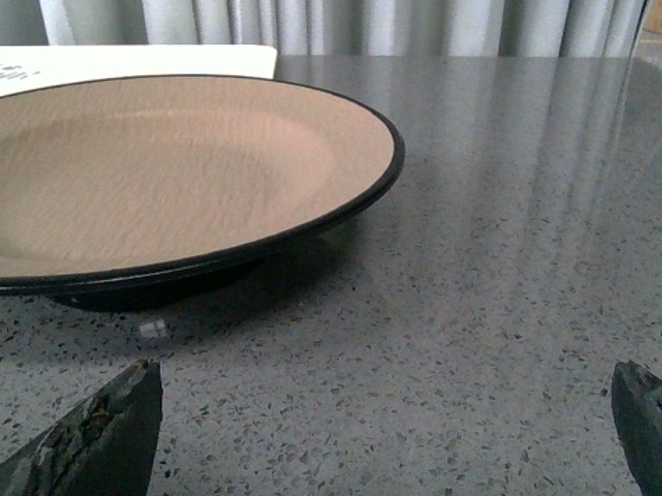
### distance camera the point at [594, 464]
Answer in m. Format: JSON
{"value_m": 0.151}

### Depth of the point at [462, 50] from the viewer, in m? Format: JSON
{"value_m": 0.661}

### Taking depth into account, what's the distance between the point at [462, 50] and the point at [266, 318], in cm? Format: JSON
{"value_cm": 55.4}

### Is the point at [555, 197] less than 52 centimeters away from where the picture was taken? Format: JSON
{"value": true}

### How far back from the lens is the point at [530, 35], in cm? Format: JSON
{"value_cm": 66.1}

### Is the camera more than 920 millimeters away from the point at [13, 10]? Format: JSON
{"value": false}

